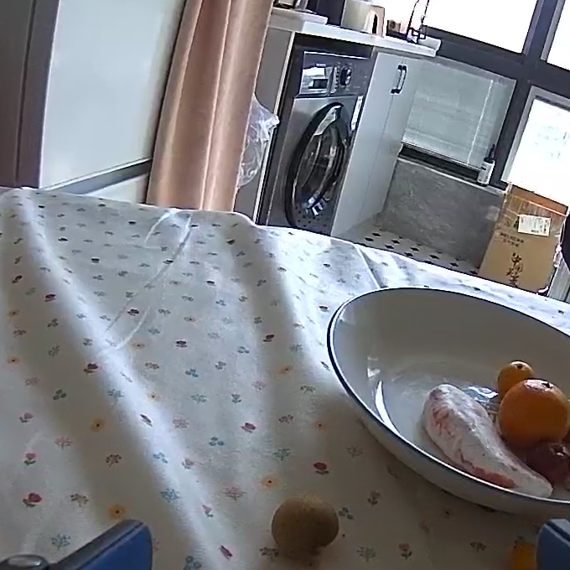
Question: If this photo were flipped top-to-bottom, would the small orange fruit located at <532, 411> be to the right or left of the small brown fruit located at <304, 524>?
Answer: right

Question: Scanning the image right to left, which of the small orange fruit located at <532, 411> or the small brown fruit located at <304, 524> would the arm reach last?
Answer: the small brown fruit

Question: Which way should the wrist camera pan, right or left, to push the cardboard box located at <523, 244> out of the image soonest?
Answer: left

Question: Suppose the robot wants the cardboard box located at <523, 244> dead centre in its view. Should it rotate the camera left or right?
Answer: right

